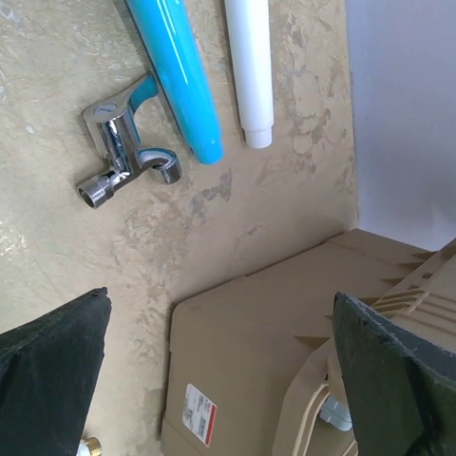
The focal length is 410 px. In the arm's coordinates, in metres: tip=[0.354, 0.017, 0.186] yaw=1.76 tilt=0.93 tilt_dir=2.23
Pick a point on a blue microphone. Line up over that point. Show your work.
Blue microphone: pixel (177, 85)
Going straight down, the gripper lands at: (7, 186)
Gap right in the picture ≈ 0.115 m
Gap up in the picture ≈ 0.049 m
Picture right, in the arm's axes = (cos(yaw), sin(yaw)) = (cos(1.76), sin(1.76)) = (-0.188, 0.982)
Picture up, in the arm's axes = (-sin(yaw), cos(yaw)) = (-0.982, -0.188)
Move = gap right × picture right + gap up × picture up = 0.115 × (-0.188, 0.982) + 0.049 × (-0.982, -0.188) = (-0.070, 0.104) m
Goal = tip + move = (0.354, 0.017) + (-0.070, 0.104) = (0.284, 0.121) m
Distance to move = √((-0.070)² + 0.104²) = 0.125 m
Lined up before the move (within 0.02 m)? 0.125 ≥ 0.02, so no
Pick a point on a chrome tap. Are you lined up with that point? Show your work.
Chrome tap: pixel (120, 157)
Going straight down, the gripper lands at: (7, 186)
Gap right in the picture ≈ 0.066 m
Gap up in the picture ≈ 0.008 m
Picture right, in the arm's axes = (cos(yaw), sin(yaw)) = (cos(1.76), sin(1.76)) = (-0.188, 0.982)
Picture up, in the arm's axes = (-sin(yaw), cos(yaw)) = (-0.982, -0.188)
Move = gap right × picture right + gap up × picture up = 0.066 × (-0.188, 0.982) + 0.008 × (-0.982, -0.188) = (-0.020, 0.063) m
Goal = tip + move = (0.354, 0.017) + (-0.020, 0.063) = (0.334, 0.080) m
Distance to move = √((-0.020)² + 0.063²) = 0.066 m
Lined up (within 0.02 m)? 0.066 ≥ 0.02, so no
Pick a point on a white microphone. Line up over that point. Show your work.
White microphone: pixel (250, 66)
Going straight down, the gripper lands at: (7, 186)
Gap right in the picture ≈ 0.195 m
Gap up in the picture ≈ 0.057 m
Picture right, in the arm's axes = (cos(yaw), sin(yaw)) = (cos(1.76), sin(1.76)) = (-0.188, 0.982)
Picture up, in the arm's axes = (-sin(yaw), cos(yaw)) = (-0.982, -0.188)
Move = gap right × picture right + gap up × picture up = 0.195 × (-0.188, 0.982) + 0.057 × (-0.982, -0.188) = (-0.093, 0.181) m
Goal = tip + move = (0.354, 0.017) + (-0.093, 0.181) = (0.261, 0.198) m
Distance to move = √((-0.093)² + 0.181²) = 0.203 m
Lined up before the move (within 0.02 m)? 0.203 ≥ 0.02, so no
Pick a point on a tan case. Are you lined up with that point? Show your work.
Tan case: pixel (262, 361)
Going straight down, the gripper lands at: (7, 186)
Gap right in the picture ≈ 0.109 m
Gap up in the picture ≈ -0.151 m
Picture right, in the arm's axes = (cos(yaw), sin(yaw)) = (cos(1.76), sin(1.76)) = (-0.188, 0.982)
Picture up, in the arm's axes = (-sin(yaw), cos(yaw)) = (-0.982, -0.188)
Move = gap right × picture right + gap up × picture up = 0.109 × (-0.188, 0.982) + (-0.151) × (-0.982, -0.188) = (0.128, 0.135) m
Goal = tip + move = (0.354, 0.017) + (0.128, 0.135) = (0.482, 0.152) m
Distance to move = √(0.128² + 0.135²) = 0.186 m
Lined up (within 0.02 m)? 0.186 ≥ 0.02, so no
